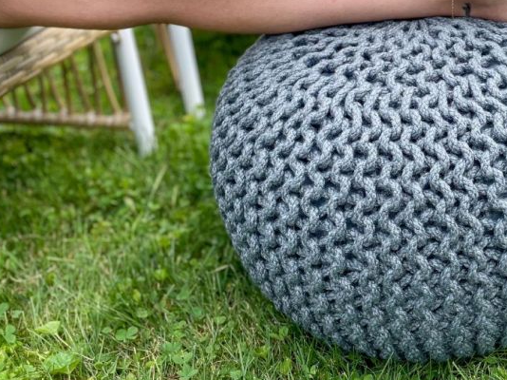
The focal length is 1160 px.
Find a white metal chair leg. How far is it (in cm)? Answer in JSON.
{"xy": [135, 90], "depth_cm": 180.4}
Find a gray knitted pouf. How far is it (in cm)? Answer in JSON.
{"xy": [427, 179], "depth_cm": 123.7}
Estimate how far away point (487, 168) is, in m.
1.239
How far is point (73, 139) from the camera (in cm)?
188.8
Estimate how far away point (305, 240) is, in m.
1.259
